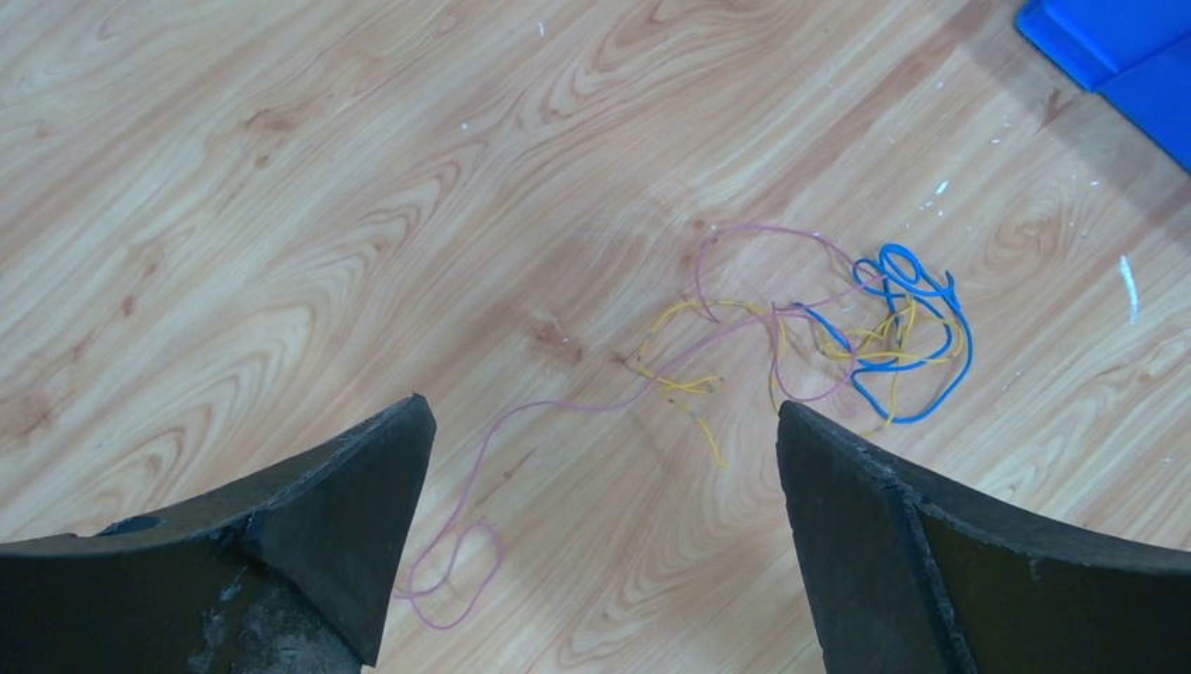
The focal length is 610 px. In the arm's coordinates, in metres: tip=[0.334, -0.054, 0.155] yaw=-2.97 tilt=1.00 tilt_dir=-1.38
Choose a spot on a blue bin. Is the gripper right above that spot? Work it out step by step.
Blue bin: pixel (1114, 41)
Where the gripper would land: (609, 412)
Offset right in the picture ≈ 0.235 m
Offset up in the picture ≈ 0.177 m
Picture right, in the arm's axes = (cos(yaw), sin(yaw)) = (cos(-2.97), sin(-2.97)) = (-0.985, -0.171)
Picture up, in the arm's axes = (-sin(yaw), cos(yaw)) = (0.171, -0.985)
Move = offset right * picture right + offset up * picture up = 0.235 * (-0.985, -0.171) + 0.177 * (0.171, -0.985) = (-0.201, -0.215) m
New position = tip + move = (0.334, -0.054) + (-0.201, -0.215) = (0.133, -0.269) m
Distance to move = sqrt((-0.201)^2 + (-0.215)^2) = 0.294 m
Lined up (within 0.02 m)? 0.294 >= 0.02, so no
